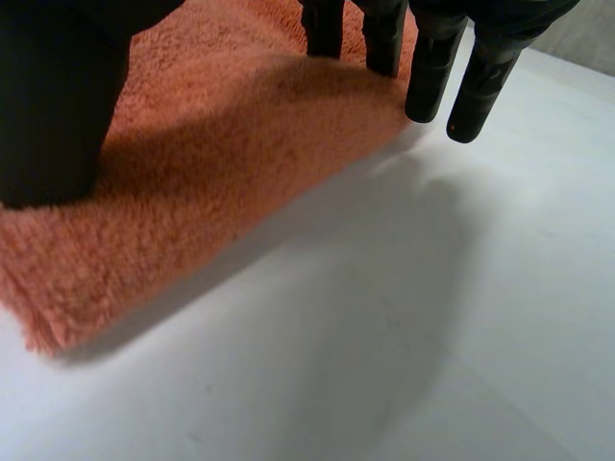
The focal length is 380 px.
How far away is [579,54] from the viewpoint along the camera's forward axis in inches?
19.20

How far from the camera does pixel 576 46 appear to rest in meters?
0.488

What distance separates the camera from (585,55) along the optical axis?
0.484m

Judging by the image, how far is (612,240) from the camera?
0.214 m

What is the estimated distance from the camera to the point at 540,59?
468 millimetres

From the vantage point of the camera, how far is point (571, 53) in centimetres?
49.3
